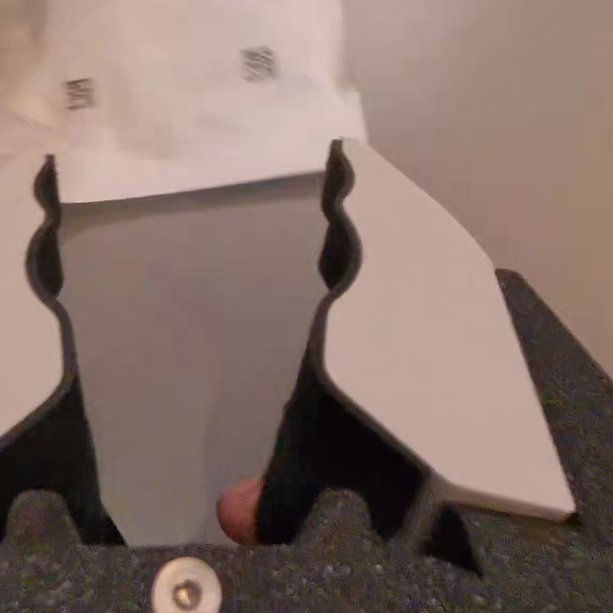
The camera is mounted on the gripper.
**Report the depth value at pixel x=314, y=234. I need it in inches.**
The camera is 7.5 in from pixel x=314, y=234.

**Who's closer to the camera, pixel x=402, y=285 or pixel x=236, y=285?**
Pixel x=402, y=285, I think.

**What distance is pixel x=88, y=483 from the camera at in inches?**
Close to 7.3 in.

